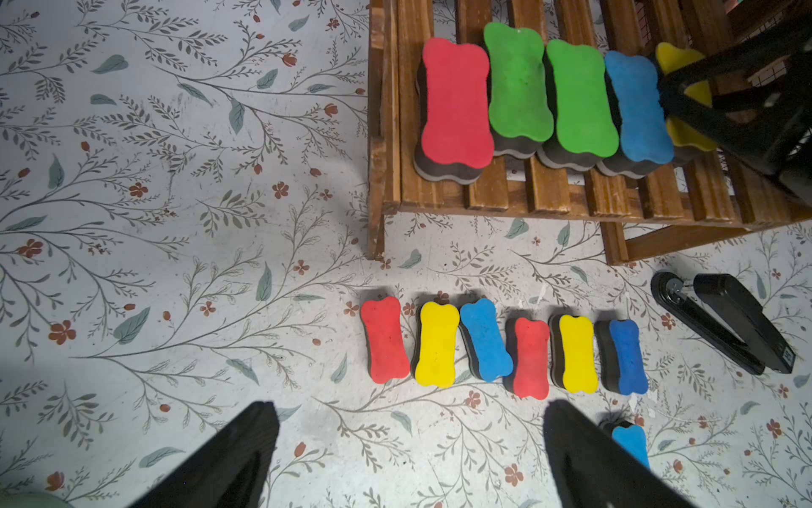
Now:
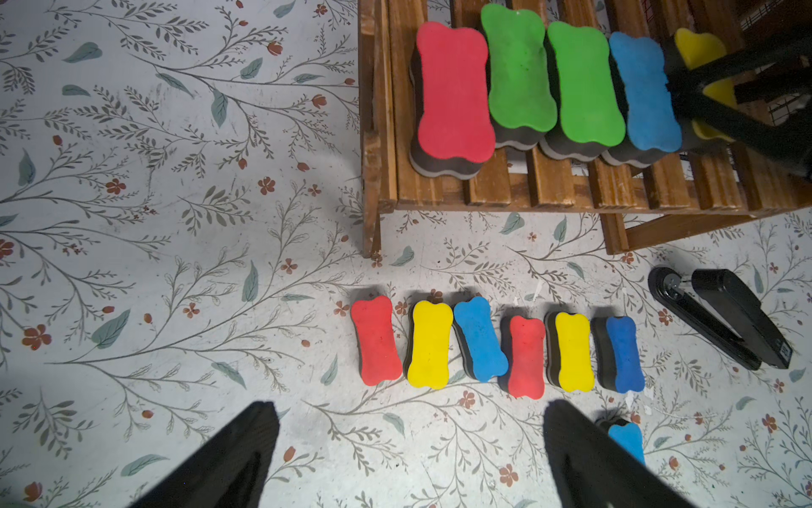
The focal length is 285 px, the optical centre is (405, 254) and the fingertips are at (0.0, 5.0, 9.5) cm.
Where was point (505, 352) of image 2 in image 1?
[510, 353]
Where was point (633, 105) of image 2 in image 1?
[626, 118]
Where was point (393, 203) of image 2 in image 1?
[396, 205]
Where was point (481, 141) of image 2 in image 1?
[480, 148]
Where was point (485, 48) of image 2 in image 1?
[487, 63]
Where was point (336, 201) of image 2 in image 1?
[346, 205]
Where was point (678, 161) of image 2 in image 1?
[672, 173]
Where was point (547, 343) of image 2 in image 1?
[551, 345]
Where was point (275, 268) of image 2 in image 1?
[288, 269]
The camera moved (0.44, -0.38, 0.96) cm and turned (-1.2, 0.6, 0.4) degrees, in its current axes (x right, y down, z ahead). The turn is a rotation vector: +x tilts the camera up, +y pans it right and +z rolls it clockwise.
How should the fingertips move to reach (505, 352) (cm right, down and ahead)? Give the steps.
In image 1: (510, 353)
Lens distortion: small
With the camera's turn undone = (510, 353) rotated by (1.2, -0.6, -0.4) degrees = (507, 345)
Disparity in y = 345 - 352 = -7 px, too small to triangulate
Estimated depth ≈ 28.0 cm
Right of the camera ≈ 9.8 cm
Down from the camera ≈ 9.0 cm
Offset = (right, down, depth) - fingertips = (9.8, 9.0, 28.0) - (0.0, 5.0, 9.5) = (9.8, 4.0, 18.5) cm
Would the fingertips close on that exact spot? no
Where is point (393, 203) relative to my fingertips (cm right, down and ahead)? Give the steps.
In image 1: (396, 205)
Lens distortion: small
With the camera's turn undone = (396, 205) rotated by (1.2, -0.6, -0.4) degrees = (393, 199)
Disparity in y = 199 - 203 = -4 px, too small to triangulate
Estimated depth ≈ 14.9 cm
Right of the camera ≈ -0.6 cm
Down from the camera ≈ -2.5 cm
Offset = (right, down, depth) - fingertips = (-0.6, -2.5, 14.9) - (0.0, 5.0, 9.5) = (-0.6, -7.5, 5.4) cm
Would the fingertips close on that exact spot? no
